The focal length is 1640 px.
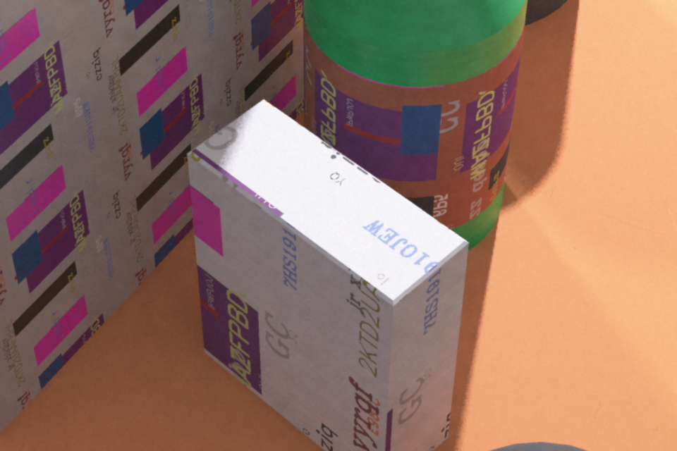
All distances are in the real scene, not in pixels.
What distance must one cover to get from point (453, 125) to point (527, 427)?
0.088m

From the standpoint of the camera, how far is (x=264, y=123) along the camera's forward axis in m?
0.420

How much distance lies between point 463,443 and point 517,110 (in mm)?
134

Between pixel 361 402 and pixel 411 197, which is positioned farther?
pixel 411 197

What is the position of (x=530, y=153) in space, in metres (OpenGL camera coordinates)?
(0.062, 0.023, -0.532)

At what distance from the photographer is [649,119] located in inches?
21.39

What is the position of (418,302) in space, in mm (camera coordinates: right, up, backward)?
(19, -18, -392)

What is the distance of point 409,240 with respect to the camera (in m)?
0.395

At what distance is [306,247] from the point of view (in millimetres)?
397

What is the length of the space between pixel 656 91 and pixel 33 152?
9.17 inches

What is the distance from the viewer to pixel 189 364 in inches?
18.72

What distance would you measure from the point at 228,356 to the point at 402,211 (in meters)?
0.091

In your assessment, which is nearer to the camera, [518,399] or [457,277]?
[457,277]

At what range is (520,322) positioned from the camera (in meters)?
0.487

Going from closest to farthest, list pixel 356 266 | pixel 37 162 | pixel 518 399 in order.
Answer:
pixel 356 266 → pixel 37 162 → pixel 518 399

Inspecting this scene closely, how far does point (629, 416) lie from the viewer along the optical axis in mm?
465

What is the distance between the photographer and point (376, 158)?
0.466 meters
